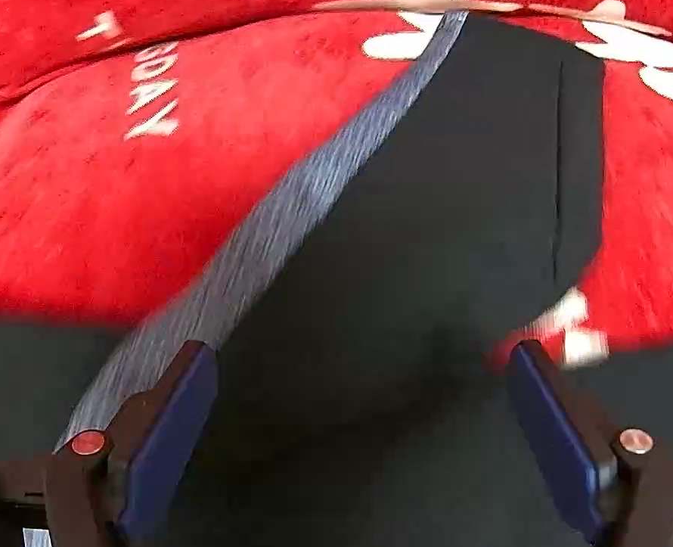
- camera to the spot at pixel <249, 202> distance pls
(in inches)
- It's 8.6 inches away.
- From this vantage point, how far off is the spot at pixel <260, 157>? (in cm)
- Roughly 23.6 centimeters from the viewpoint.
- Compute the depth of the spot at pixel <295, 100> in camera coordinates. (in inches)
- 10.4 inches.
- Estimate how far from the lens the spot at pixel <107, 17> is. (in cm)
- 29.4 centimeters from the camera.
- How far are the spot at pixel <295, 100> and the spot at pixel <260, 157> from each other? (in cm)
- ~5.4 centimeters
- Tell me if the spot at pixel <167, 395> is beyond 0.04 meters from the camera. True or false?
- true
